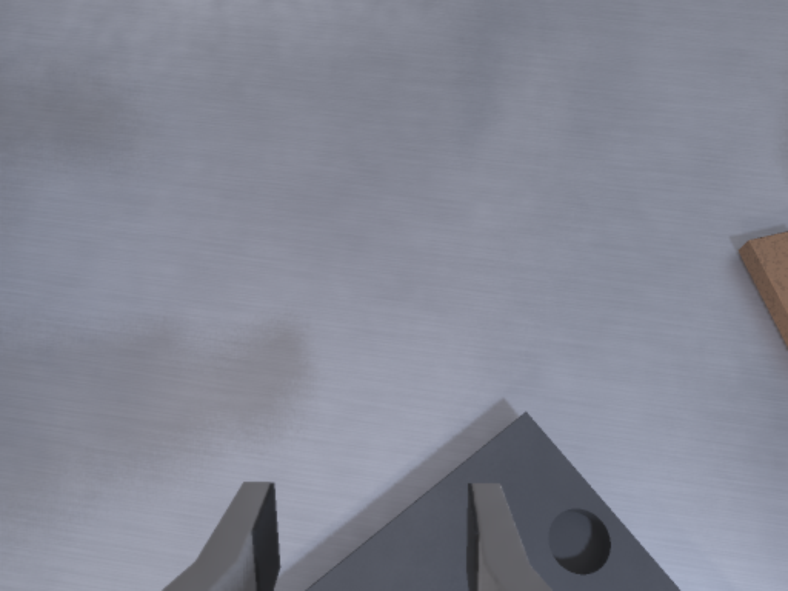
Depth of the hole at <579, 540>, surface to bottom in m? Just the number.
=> 0.012
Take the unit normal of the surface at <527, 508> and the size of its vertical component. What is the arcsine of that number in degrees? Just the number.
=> 90
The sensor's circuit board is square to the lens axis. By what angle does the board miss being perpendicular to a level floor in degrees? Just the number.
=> 66
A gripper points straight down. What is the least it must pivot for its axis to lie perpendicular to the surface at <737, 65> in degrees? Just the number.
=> 0
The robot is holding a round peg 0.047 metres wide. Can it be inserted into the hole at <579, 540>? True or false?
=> False.
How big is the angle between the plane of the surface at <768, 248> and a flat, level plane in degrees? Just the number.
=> 0
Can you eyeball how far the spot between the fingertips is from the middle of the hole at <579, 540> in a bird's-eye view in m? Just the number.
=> 0.075
